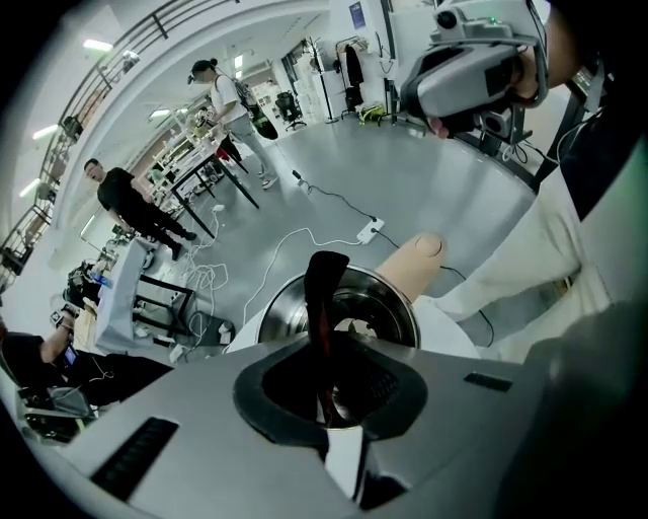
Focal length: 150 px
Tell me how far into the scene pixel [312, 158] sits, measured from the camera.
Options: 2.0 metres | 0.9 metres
2.0 metres
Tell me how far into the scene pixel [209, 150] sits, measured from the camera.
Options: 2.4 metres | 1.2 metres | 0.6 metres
1.2 metres
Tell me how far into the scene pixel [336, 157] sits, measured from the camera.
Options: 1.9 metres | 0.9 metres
1.9 metres
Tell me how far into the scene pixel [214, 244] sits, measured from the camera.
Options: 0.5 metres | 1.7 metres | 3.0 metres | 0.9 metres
1.7 metres
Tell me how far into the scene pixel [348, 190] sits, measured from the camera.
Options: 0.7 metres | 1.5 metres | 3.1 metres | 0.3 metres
1.5 metres
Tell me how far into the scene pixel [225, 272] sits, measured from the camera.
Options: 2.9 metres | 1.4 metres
1.4 metres
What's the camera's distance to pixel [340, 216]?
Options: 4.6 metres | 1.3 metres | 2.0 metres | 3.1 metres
1.3 metres
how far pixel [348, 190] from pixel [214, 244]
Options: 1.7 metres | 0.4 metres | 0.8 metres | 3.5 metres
1.7 metres
